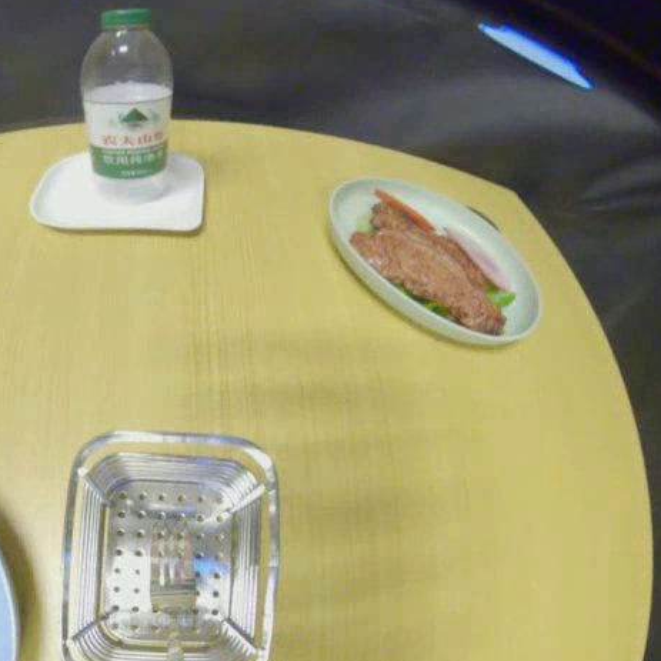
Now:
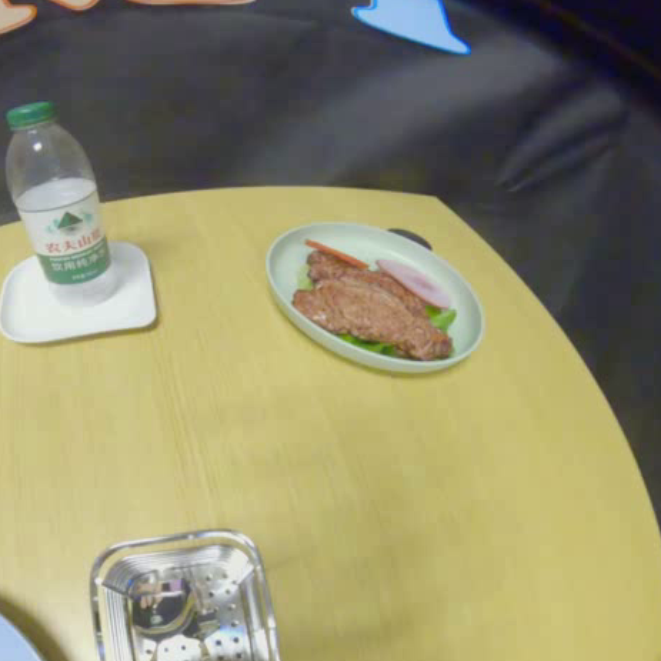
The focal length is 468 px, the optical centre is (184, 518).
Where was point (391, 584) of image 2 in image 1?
[387, 545]
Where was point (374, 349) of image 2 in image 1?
[425, 305]
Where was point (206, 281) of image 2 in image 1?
[264, 203]
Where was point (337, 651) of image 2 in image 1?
[315, 605]
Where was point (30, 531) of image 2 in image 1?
[12, 417]
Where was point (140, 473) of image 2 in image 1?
[147, 374]
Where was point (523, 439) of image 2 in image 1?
[549, 433]
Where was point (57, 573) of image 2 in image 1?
[35, 461]
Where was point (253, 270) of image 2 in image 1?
[313, 203]
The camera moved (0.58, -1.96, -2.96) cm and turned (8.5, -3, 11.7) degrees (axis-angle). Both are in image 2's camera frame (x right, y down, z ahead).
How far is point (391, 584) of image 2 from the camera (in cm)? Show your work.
Match in image 1: (387, 545)
Lens distortion: too large to triangulate
Depth ≈ 28.5 cm
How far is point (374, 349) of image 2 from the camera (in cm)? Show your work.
Match in image 1: (425, 305)
Lens distortion: too large to triangulate
Depth ≈ 31.5 cm
